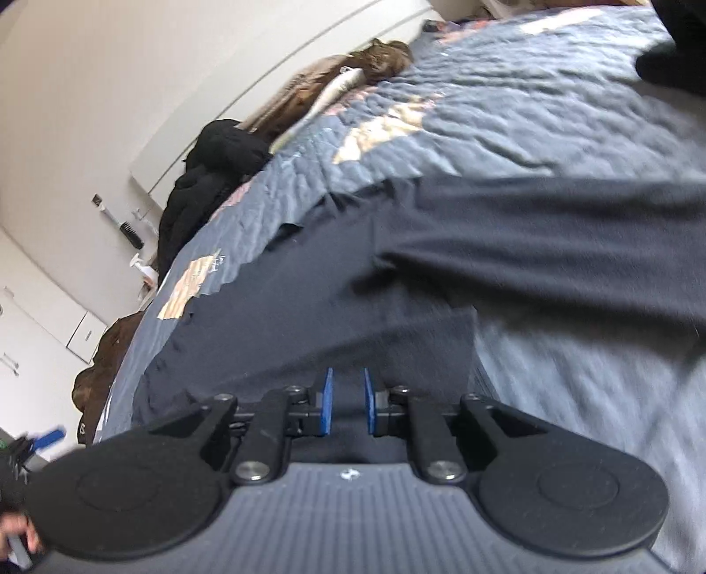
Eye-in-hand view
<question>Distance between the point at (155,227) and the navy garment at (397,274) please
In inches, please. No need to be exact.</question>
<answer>72</answer>
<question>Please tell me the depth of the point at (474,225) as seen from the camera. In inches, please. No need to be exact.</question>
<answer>9</answer>
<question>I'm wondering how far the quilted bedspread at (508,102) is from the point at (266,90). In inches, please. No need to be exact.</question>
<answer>51</answer>
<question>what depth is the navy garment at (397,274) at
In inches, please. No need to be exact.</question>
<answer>9</answer>
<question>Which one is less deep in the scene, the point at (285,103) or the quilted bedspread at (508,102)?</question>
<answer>quilted bedspread at (508,102)</answer>
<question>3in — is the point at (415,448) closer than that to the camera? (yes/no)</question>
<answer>Yes.</answer>
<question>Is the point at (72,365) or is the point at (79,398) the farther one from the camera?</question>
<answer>point at (72,365)</answer>
